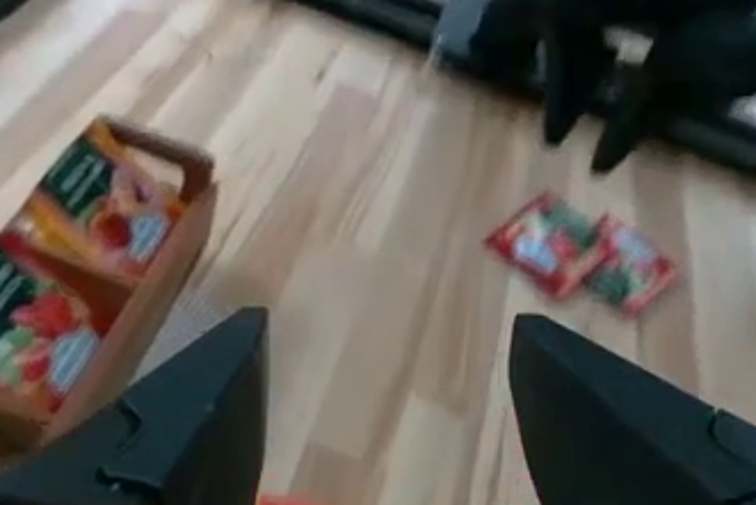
How far apart sideways are the gripper tips and the red sachet at (549, 241), and in what direction (millimeters)?
=> Right 135 mm
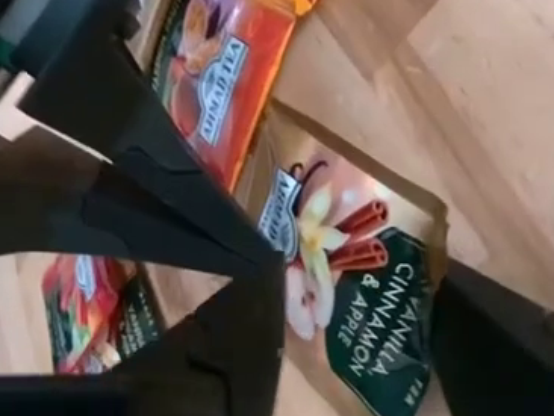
How far apart sideways are the gripper tips and the brown sachet at (354, 223), and in what direction (millimeters)?
=> Left 2 mm
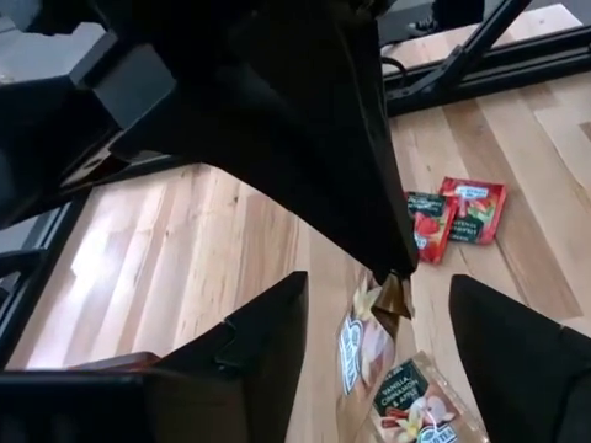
How far apart sideways are the gripper tips and the red strawberry sachet at (480, 196), and in what direction (millimeters)?
=> Right 117 mm
